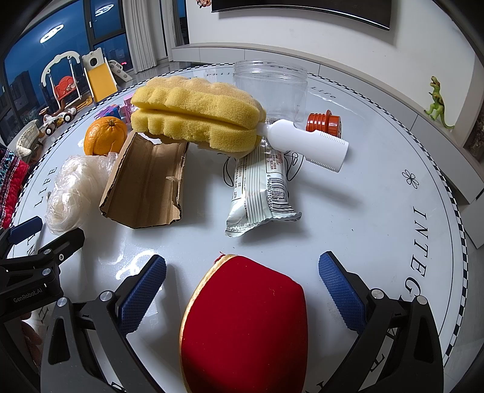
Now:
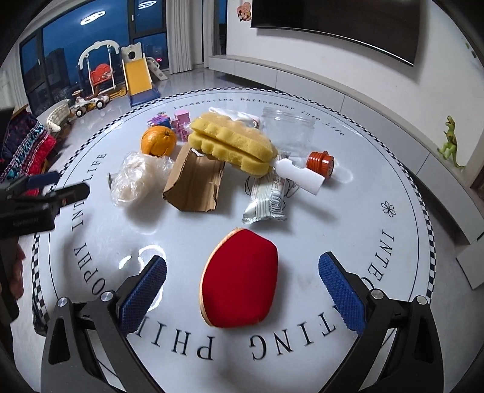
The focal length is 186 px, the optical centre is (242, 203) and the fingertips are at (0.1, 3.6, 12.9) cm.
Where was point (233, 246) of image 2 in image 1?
[223, 287]
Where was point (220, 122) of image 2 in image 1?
[170, 84]
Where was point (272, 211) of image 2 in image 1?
[274, 208]
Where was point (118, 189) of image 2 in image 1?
[49, 208]
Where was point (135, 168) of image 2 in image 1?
[69, 174]
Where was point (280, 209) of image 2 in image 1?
[287, 202]
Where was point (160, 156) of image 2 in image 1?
[106, 154]
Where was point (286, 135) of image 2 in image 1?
[270, 99]
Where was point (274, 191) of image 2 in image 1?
[271, 175]
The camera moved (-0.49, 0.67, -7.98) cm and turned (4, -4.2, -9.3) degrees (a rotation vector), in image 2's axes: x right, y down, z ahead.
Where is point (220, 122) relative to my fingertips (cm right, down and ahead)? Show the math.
In image 1: (170, 84)
Lens distortion: too large to triangulate
Depth by eye ≈ 20.1 cm
Right of the camera ≈ -2.6 cm
Down from the camera ≈ -9.5 cm
Offset = (right, down, depth) - fingertips = (-2.6, -9.5, 20.1) - (0.1, 3.6, 12.9) = (-2.7, -13.1, 7.2) cm
Is that point where the fingertips would close? no
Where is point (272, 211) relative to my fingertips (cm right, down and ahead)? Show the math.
In image 1: (274, 208)
Lens distortion: small
With the camera's turn undone = (274, 208) rotated by (-4, 4.2, 9.3) degrees = (286, 228)
Parallax in y = 228 - 211 = 17 px
Pixels from centre = 228 - 203 = 25 px
Depth = (focal length × move down - pixels from centre × move ahead) / parallax = (186 × 0.67 - 25 × (-7.98)) / 17 = (124.62 - (-199.5)) / 17 = 324.12 / 17 = 19.1 cm
Right of the camera = (x - centre x) × depth / focal length = (272 - 242) × 19.1 / 186 = 3.1 cm
Down from the camera = (y - centre y) × depth / focal length = (211 - 203) × 19.1 / 186 = 0.8 cm
Offset = (right, down, depth) - fingertips = (3.1, 0.8, 19.1) - (0.1, 3.6, 12.9) = (3.0, -2.8, 6.2) cm
Is that point where the fingertips would close? no
